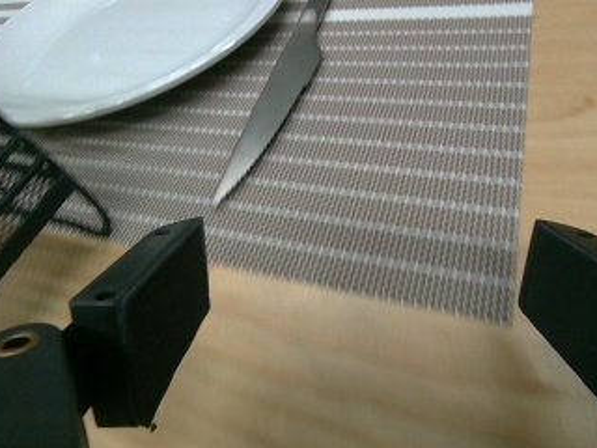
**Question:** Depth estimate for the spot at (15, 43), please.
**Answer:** 27.3 cm from the camera.

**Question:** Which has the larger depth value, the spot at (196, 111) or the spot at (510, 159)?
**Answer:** The spot at (196, 111) is the more distant one.

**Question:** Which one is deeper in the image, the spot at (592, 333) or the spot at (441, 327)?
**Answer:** The spot at (441, 327) is further away.

